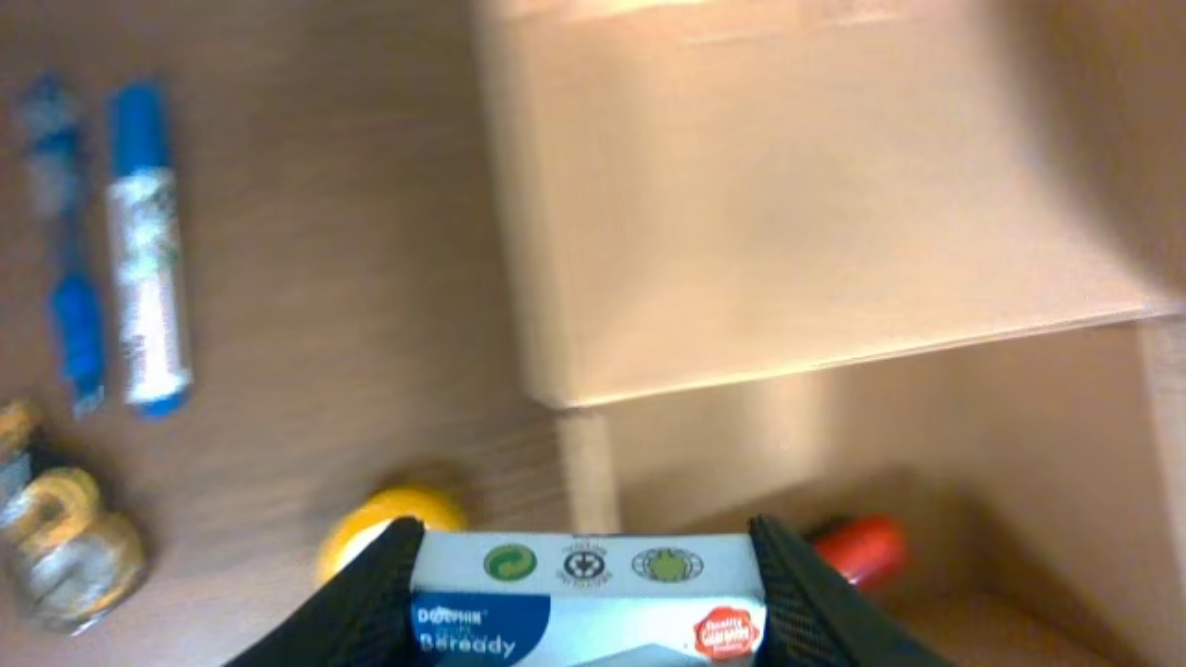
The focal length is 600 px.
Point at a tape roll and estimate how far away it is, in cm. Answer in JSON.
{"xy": [430, 503], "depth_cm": 26.4}
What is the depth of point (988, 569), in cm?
28.6
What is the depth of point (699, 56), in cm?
19.8
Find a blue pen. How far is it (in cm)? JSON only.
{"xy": [47, 110], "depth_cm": 26.0}
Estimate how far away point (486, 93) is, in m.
0.27
